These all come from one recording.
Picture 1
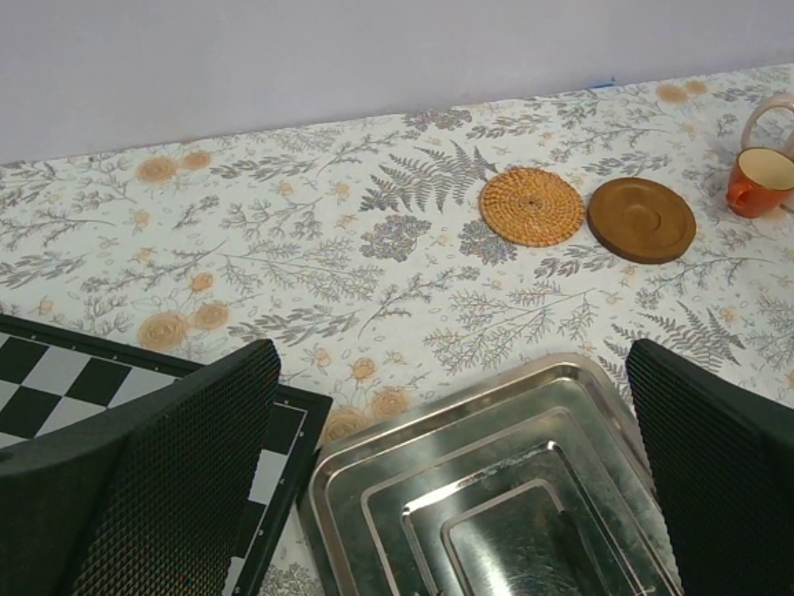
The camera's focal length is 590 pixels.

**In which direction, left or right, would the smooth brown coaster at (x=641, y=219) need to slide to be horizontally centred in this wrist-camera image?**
Left.

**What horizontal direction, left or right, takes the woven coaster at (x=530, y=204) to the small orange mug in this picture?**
Right.

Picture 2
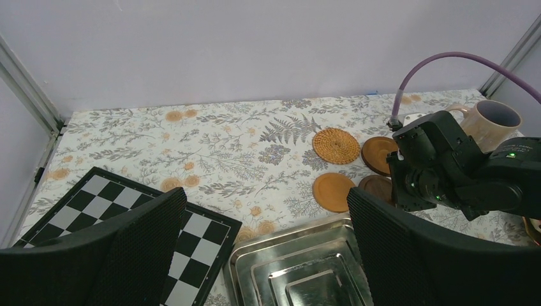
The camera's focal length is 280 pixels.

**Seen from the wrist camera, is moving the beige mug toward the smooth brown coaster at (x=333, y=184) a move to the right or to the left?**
Left.

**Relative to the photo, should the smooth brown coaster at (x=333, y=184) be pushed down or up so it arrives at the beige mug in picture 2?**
Up.

